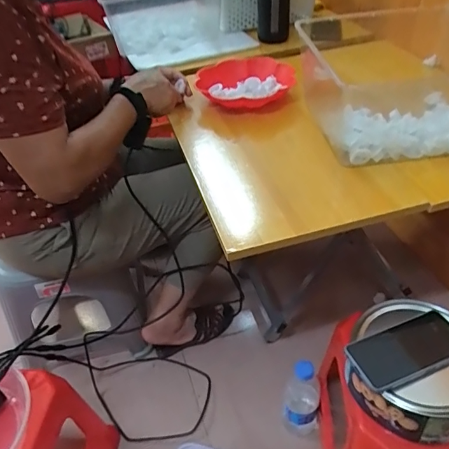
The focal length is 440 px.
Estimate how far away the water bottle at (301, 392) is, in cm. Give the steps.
Opposite edges: (301, 359), (301, 435)
True size ≈ 14.2 cm
Size in pixels = 435 - 359 = 76 px
Depth = focal length · true size / size in pixels = 440 · 14.2 / 76 = 82.2 cm
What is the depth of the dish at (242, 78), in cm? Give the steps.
Opposite edges: (194, 82), (295, 82)
True size ≈ 21.7 cm
Size in pixels = 295 - 194 = 101 px
Depth = focal length · true size / size in pixels = 440 · 21.7 / 101 = 94.5 cm
